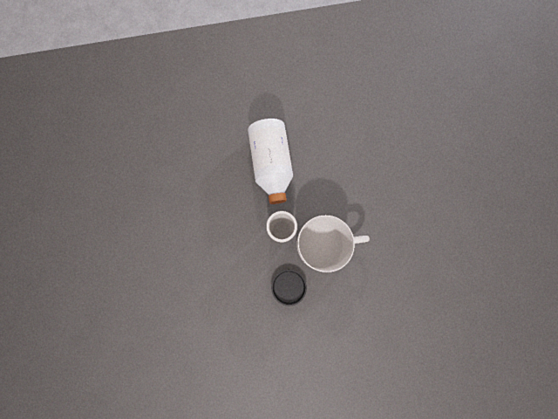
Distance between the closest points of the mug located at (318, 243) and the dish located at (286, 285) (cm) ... 2.0 cm
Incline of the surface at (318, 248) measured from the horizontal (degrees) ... 0 degrees
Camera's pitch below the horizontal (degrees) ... 81 degrees
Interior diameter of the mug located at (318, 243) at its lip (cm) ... 8.6 cm
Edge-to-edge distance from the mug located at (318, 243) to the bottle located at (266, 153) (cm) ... 5.3 cm
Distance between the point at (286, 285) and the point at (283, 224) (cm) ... 10.6 cm
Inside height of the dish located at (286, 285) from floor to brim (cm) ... 0.9 cm
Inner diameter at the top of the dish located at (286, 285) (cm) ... 5.7 cm
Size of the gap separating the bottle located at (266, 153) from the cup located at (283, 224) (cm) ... 2.2 cm
